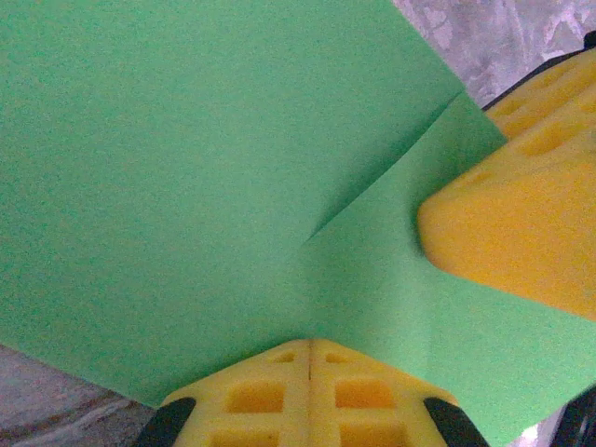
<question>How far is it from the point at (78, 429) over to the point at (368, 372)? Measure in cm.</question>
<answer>5.4</answer>
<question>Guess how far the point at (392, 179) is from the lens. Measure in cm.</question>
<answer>8.2</answer>
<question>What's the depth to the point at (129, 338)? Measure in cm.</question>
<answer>6.7</answer>
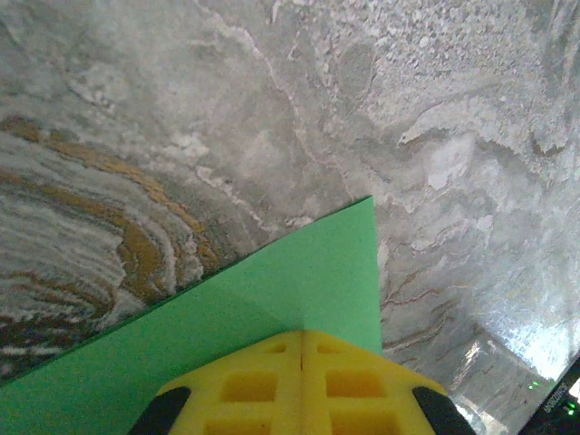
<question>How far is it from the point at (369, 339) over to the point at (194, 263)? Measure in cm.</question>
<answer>6.9</answer>
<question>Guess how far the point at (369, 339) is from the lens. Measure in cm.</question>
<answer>11.3</answer>
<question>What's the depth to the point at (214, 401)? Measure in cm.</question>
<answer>6.0</answer>
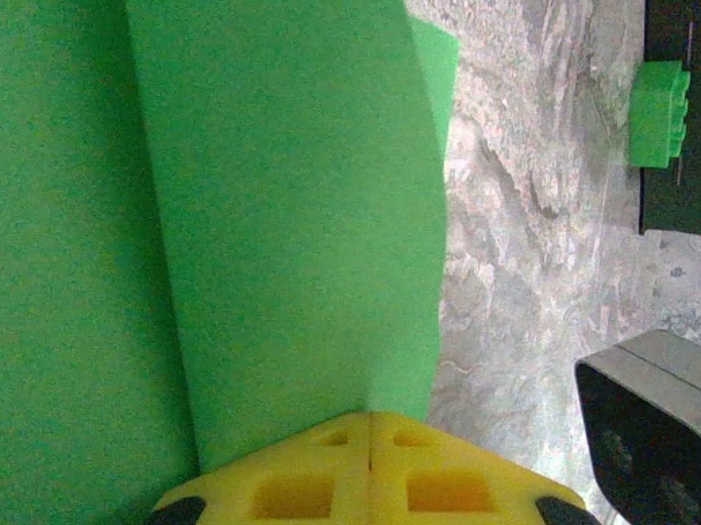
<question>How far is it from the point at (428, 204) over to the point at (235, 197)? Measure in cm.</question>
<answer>3.9</answer>
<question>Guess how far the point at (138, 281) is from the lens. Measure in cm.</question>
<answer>6.1</answer>
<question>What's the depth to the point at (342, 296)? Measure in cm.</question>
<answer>8.1</answer>
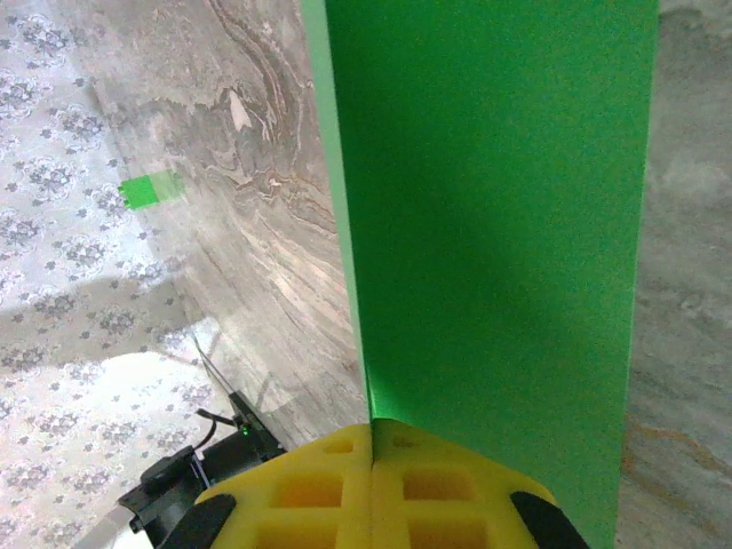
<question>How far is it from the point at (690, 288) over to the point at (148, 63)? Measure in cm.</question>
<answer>34.7</answer>
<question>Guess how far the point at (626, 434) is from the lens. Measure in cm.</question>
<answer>9.3</answer>
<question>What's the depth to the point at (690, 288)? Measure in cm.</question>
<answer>7.1</answer>
